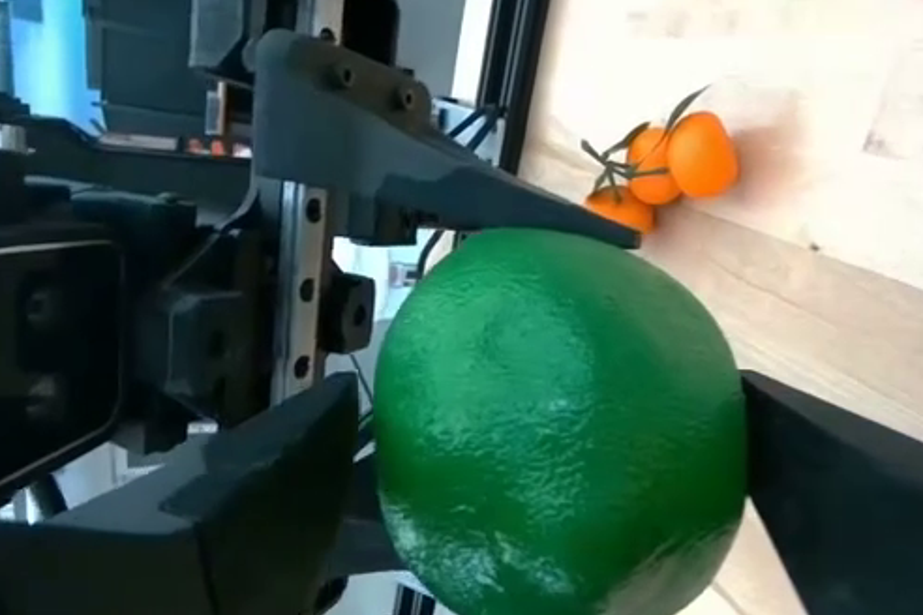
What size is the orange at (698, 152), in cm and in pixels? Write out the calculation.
True size ~ 4.2 cm
Edge pixels: (687, 117), (713, 195)
Size in pixels = sqrt((713 - 687)**2 + (195 - 117)**2) = 82 px
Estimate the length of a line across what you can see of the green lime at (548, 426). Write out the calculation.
True size ~ 5.4 cm
Edge pixels: (376, 426), (743, 426)
Size in pixels = 743 - 376 = 367 px
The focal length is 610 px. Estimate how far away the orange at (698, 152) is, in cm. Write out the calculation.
Distance = focal length * true size / size in pixels = 610 * 4.2 / 82 = 31.2 cm
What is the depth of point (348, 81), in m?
0.130
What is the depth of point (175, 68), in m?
3.833
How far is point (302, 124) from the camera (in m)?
0.121
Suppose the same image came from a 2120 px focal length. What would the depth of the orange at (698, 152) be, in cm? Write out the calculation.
Distance = focal length * true size / size in pixels = 2120 * 4.2 / 82 = 108.6 cm
